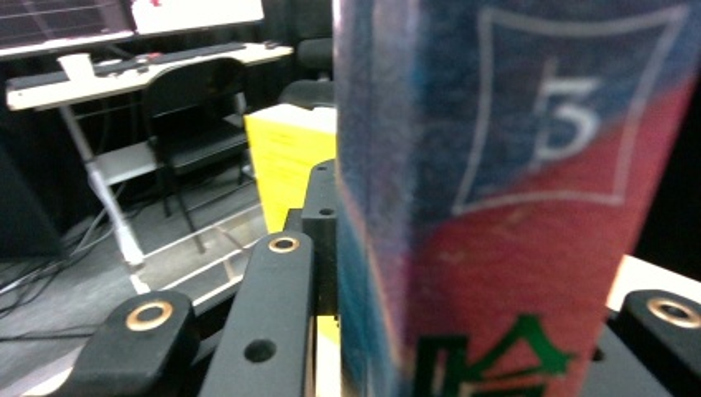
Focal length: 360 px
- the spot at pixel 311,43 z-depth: 210cm.
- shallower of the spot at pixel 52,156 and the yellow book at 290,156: The yellow book at 290,156.
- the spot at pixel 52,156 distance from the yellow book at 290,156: 178cm.
